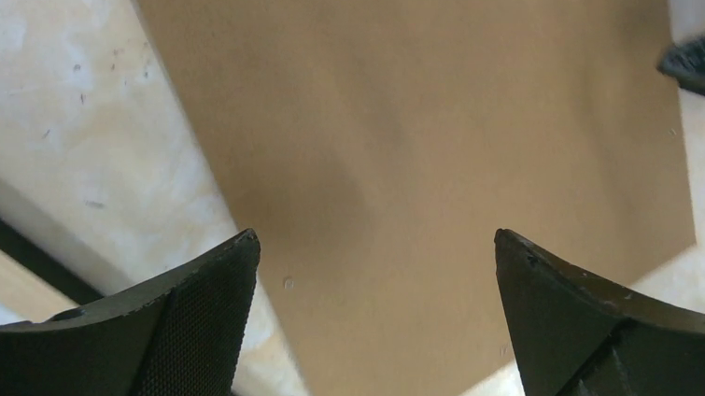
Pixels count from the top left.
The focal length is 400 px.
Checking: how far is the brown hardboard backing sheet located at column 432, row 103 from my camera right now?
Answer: 8.6 inches
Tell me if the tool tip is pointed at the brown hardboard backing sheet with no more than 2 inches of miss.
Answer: yes
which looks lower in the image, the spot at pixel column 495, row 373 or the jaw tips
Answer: the spot at pixel column 495, row 373
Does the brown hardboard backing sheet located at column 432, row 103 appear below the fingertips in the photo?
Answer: no
